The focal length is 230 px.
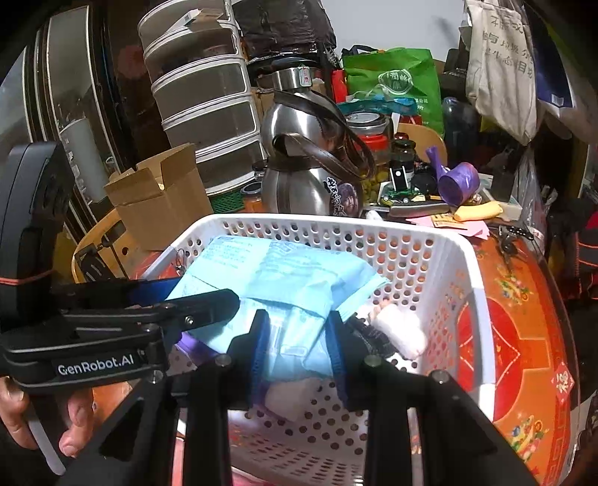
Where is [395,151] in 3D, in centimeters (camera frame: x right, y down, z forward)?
(21.5, -22.9, 42.9)

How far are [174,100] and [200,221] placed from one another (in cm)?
33.2

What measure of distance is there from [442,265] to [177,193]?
0.436 meters

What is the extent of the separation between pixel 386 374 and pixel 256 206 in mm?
422

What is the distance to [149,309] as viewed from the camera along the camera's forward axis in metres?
0.086

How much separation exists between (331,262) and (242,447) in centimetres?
19.4

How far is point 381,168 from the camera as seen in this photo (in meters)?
0.387

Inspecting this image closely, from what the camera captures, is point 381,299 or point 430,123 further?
point 430,123

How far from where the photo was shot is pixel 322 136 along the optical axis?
0.256 metres

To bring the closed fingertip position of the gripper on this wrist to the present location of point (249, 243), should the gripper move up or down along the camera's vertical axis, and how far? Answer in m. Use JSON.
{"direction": "up", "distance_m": 0.047}

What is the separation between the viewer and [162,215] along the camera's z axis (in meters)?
0.392

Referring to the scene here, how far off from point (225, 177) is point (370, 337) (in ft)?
1.503

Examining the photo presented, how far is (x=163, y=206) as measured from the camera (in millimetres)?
376

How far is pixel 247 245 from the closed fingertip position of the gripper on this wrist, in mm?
74

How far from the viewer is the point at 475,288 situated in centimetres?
12.5

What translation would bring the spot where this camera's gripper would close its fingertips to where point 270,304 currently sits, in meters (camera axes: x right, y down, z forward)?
(-0.016, -0.009, 0.000)

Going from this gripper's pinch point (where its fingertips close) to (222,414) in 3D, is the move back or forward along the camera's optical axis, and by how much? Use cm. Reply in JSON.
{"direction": "back", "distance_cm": 7.5}

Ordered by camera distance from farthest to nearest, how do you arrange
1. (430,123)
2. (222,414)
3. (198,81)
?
(430,123), (198,81), (222,414)

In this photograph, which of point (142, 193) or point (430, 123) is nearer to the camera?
point (142, 193)

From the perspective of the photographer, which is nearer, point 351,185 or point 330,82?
point 351,185

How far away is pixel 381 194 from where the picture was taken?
0.398 metres

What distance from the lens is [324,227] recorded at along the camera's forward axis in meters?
0.229

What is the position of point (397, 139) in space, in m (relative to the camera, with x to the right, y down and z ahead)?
(0.252, -0.293, 0.482)

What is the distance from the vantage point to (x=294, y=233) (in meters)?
0.249

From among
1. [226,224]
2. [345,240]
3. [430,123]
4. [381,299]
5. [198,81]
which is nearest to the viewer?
[345,240]

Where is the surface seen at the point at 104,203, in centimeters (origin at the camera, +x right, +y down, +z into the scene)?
(-107.9, -30.2, 93.4)

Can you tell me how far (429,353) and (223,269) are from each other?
0.202 metres
